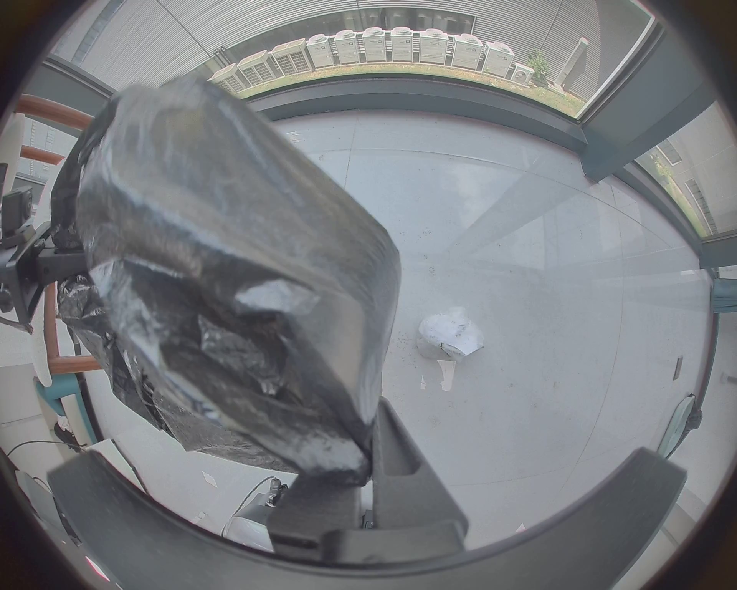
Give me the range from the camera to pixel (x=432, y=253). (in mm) 384 mm
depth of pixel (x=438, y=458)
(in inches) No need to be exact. 15 in
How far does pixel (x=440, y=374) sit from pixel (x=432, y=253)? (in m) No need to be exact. 0.25 m
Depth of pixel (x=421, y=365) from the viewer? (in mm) 385 mm
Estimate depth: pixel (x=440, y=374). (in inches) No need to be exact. 15 in
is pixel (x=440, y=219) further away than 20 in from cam no
